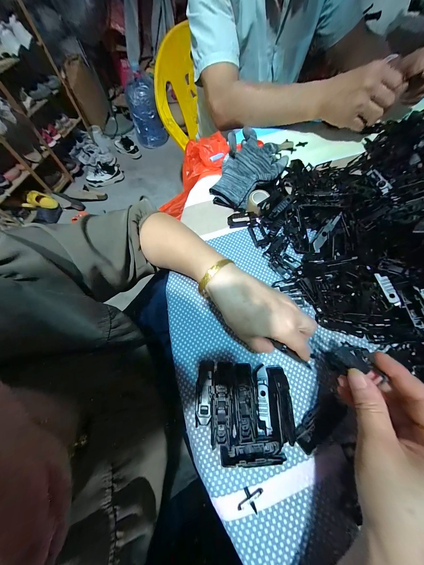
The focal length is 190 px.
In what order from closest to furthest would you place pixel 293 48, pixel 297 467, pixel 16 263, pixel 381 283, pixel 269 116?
pixel 16 263 → pixel 297 467 → pixel 381 283 → pixel 269 116 → pixel 293 48

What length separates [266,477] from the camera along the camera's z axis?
19.5cm

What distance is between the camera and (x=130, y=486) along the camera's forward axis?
0.205 meters

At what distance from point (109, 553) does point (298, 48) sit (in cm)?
106.8

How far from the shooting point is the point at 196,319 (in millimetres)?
265

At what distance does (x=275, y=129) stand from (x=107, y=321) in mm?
544

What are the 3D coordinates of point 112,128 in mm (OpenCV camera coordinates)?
(-1084, -1678, 2051)

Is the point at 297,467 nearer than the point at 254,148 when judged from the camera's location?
Yes

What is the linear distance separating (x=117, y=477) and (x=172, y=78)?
1.332 meters

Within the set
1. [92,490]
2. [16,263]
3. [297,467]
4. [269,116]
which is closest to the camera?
[16,263]

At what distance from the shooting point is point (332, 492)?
18.5 cm

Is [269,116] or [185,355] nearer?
[185,355]

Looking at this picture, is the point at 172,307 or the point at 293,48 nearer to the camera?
the point at 172,307

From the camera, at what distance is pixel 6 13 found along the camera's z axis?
1212mm

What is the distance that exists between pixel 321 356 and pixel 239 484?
0.541 ft

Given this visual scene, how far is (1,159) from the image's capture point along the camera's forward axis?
1267 millimetres

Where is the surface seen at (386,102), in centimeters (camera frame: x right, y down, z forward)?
(31.0, -32.0, 33.4)

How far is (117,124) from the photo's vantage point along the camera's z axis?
2076 millimetres

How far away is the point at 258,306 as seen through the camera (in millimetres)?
180

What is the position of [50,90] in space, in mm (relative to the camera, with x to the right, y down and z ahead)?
(-1232, -1465, 1436)

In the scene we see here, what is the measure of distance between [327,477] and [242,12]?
0.874 m

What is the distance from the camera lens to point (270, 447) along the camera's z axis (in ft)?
0.663

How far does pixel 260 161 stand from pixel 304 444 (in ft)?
1.354
